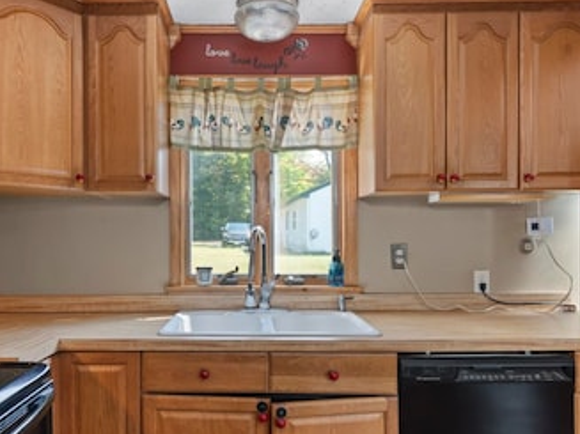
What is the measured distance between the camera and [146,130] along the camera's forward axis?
7.06ft

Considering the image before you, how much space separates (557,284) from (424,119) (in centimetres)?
102

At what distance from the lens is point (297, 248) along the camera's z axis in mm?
2593

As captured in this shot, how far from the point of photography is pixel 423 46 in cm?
226

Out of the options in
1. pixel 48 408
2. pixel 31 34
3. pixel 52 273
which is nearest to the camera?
pixel 48 408

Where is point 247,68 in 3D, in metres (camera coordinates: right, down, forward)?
(-0.20, -0.67, 2.55)

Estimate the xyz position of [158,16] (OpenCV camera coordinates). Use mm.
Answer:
(-533, -799, 2223)

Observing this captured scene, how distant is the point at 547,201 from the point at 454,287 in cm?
57

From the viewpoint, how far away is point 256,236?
2419 millimetres

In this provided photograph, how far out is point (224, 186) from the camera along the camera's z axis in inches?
101

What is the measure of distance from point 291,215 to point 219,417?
3.65ft

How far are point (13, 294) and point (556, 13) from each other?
2540 millimetres

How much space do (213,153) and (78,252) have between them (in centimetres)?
77

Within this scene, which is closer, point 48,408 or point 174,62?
point 48,408

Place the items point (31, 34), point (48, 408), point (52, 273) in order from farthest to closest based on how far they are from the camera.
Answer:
point (52, 273), point (31, 34), point (48, 408)

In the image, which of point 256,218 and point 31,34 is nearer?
point 31,34

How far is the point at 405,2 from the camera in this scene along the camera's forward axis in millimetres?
2261

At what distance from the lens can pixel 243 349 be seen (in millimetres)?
1755

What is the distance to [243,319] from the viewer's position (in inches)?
90.3

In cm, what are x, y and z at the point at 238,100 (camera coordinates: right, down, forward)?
(-24, -52, 250)

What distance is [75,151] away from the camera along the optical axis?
6.81 ft

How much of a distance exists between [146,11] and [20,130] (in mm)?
682
